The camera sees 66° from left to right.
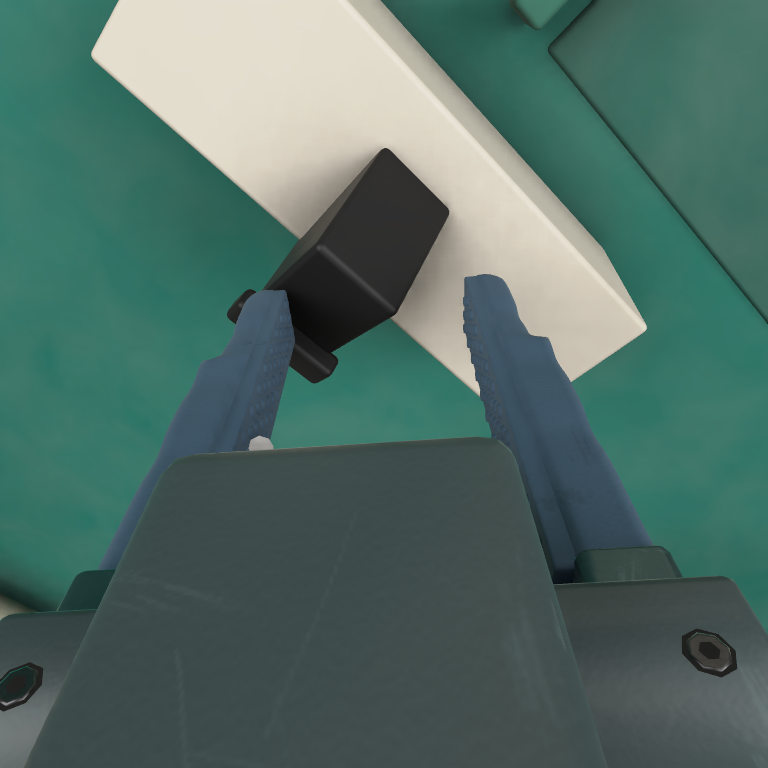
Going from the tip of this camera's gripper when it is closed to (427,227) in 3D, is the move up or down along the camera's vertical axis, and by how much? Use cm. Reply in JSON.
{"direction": "up", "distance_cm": 2.4}

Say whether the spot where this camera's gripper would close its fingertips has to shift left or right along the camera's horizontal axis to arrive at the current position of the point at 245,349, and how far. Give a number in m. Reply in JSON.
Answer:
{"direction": "left", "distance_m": 0.030}

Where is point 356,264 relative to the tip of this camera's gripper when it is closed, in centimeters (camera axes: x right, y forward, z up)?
(-0.5, -1.7, 0.9)

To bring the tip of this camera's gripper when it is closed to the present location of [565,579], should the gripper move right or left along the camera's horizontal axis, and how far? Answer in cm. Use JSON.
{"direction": "right", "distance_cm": 2.7}

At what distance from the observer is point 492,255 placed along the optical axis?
18.5 cm

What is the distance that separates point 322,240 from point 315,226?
0.102ft

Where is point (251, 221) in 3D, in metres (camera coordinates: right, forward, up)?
(-0.059, 0.261, 0.073)

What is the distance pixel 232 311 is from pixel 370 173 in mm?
57

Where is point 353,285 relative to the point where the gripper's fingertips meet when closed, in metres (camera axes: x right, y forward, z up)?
(-0.006, -0.016, 0.004)

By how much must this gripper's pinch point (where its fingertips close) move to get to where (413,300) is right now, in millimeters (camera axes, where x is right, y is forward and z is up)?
(12, 29, 7)

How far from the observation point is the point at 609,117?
0.223 meters

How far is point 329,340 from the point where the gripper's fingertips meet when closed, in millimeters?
19

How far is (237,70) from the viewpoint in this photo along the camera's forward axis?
16.1 cm

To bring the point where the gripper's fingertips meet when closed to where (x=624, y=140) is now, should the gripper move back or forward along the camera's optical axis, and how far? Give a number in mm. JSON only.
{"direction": "forward", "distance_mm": 60}

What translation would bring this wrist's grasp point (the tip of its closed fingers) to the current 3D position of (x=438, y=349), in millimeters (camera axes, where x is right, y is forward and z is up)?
(21, 39, -9)

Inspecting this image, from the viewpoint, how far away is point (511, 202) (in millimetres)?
175

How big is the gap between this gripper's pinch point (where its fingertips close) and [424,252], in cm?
2.1

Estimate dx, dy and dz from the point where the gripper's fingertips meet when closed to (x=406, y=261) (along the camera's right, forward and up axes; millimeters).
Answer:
(8, -6, 12)

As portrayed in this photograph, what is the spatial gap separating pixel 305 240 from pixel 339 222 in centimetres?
2.4

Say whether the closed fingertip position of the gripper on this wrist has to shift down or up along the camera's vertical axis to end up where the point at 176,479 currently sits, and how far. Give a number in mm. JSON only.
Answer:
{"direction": "down", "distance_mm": 29}
